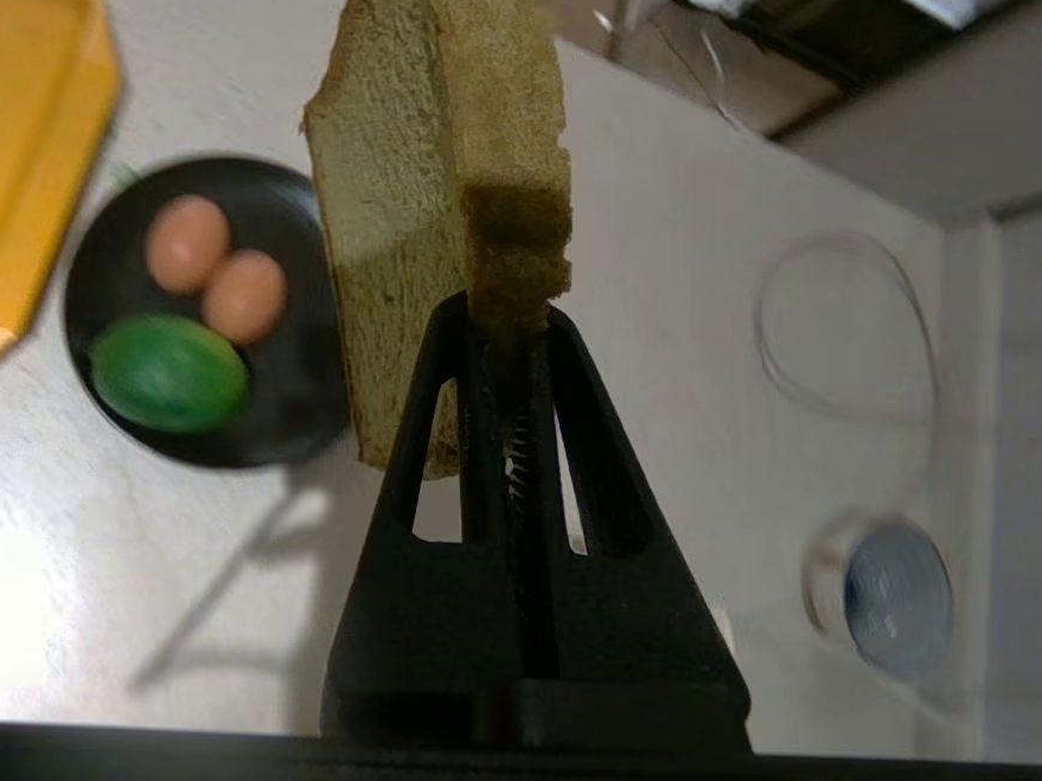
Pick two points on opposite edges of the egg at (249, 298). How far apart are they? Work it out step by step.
Real span ≈ 4.3 cm
Edges: (214, 275), (279, 318)
Span in the image = √((279 - 214)² + (318 - 275)²) = 78 px
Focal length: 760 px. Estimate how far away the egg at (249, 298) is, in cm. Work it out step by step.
Distance = focal length × real span / span in the image = 760 × 4.3 / 78 = 41.9 cm
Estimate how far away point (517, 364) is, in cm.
11.4
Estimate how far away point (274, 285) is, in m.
0.435
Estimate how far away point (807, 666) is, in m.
0.553
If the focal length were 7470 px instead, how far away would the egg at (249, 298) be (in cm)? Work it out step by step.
Distance = focal length × real span / span in the image = 7470 × 4.3 / 78 = 411.8 cm
